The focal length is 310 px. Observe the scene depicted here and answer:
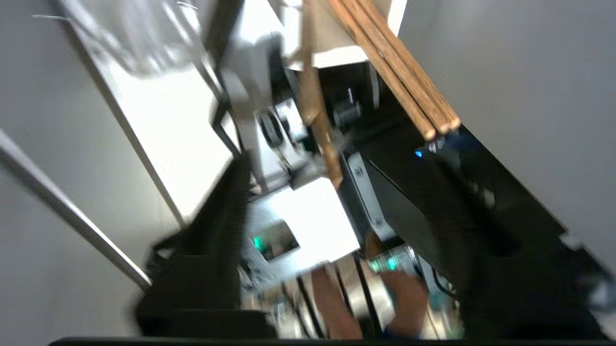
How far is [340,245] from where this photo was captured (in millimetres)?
453

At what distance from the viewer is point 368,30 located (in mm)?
165

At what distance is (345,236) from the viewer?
44.8 centimetres

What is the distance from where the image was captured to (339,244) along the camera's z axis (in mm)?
451

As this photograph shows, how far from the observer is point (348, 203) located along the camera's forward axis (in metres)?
0.43

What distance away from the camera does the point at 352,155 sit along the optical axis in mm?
406

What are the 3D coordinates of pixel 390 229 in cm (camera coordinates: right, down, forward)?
(11.9, 7.5, 44.9)

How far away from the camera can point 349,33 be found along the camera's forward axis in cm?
17.1

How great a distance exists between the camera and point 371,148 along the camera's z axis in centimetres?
40.1

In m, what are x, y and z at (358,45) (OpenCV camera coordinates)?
(0.027, -0.071, 0.169)

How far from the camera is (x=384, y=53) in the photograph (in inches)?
6.48
